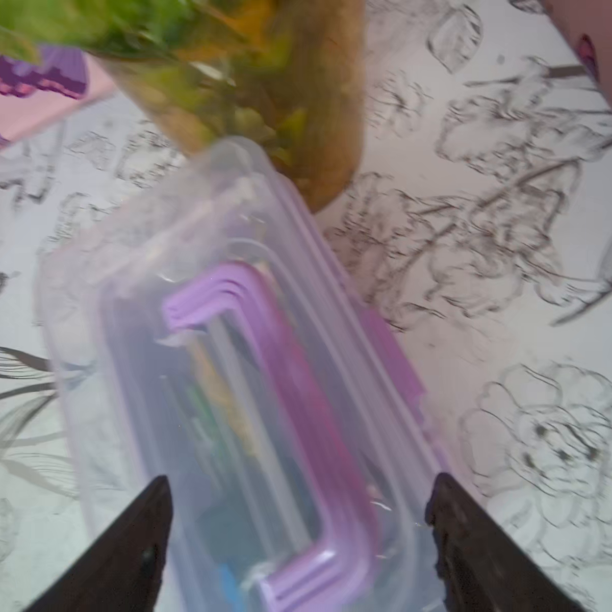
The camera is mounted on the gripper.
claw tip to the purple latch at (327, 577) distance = 1.6 in
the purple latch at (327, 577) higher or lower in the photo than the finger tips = lower
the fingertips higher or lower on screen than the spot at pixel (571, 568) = higher
